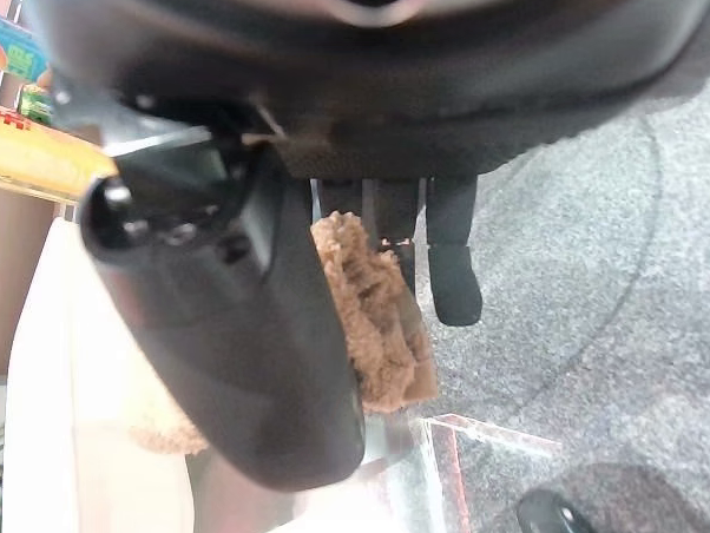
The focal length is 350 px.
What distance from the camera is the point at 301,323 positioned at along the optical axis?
7.2 centimetres

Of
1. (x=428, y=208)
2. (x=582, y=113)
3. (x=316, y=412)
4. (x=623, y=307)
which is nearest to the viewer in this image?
(x=582, y=113)

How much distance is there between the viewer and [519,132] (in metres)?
0.060

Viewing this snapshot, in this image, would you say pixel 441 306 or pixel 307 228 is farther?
pixel 441 306

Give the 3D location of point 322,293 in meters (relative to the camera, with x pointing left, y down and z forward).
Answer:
(0.007, 0.006, 0.079)

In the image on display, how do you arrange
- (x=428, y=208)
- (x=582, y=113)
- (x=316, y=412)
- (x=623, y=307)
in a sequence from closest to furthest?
1. (x=582, y=113)
2. (x=316, y=412)
3. (x=428, y=208)
4. (x=623, y=307)

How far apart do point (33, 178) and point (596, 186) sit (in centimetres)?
66.3

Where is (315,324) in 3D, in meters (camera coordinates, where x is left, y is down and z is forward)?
(0.008, 0.013, 0.076)

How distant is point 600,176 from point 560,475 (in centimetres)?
37.5

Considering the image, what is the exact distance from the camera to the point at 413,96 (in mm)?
53

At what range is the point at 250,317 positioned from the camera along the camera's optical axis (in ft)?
0.213

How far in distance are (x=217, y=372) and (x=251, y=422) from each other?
0.66 inches

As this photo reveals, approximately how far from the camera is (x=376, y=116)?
5.6 centimetres

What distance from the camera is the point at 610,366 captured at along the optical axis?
0.415 meters

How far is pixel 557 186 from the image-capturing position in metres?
0.485

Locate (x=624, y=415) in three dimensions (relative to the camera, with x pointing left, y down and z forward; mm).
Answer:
(-307, 170, 398)

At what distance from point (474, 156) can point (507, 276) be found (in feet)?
1.572

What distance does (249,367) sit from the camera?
0.232 feet

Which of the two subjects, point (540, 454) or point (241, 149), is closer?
point (241, 149)

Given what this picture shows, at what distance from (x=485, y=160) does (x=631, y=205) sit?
474 millimetres

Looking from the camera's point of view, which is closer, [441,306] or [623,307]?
[441,306]

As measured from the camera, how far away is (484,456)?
479 mm

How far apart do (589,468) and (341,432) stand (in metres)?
0.466
